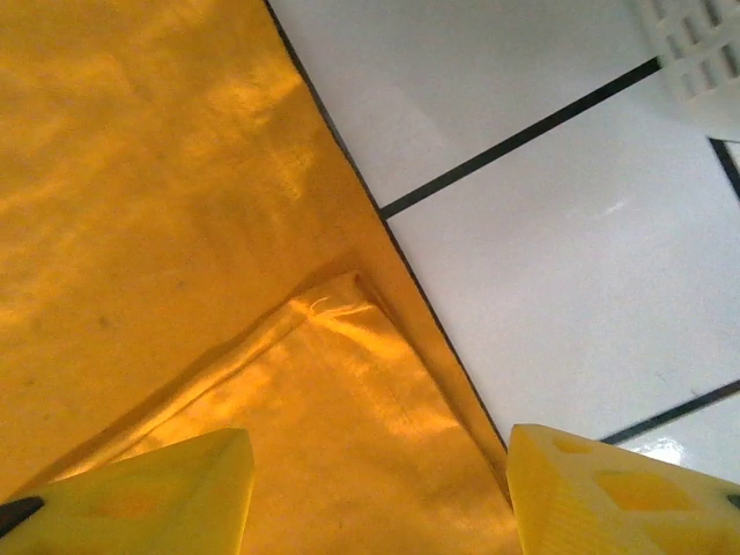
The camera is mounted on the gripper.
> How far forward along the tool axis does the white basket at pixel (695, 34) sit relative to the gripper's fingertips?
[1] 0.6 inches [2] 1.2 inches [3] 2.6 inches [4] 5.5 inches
3
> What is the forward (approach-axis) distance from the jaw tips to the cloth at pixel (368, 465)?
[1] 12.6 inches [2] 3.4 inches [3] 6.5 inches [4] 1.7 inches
4
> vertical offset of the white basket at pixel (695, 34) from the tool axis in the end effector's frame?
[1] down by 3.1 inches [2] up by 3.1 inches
2
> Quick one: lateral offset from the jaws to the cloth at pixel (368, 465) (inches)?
left by 0.1 inches
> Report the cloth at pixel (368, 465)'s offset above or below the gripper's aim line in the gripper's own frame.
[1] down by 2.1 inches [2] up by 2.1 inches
1
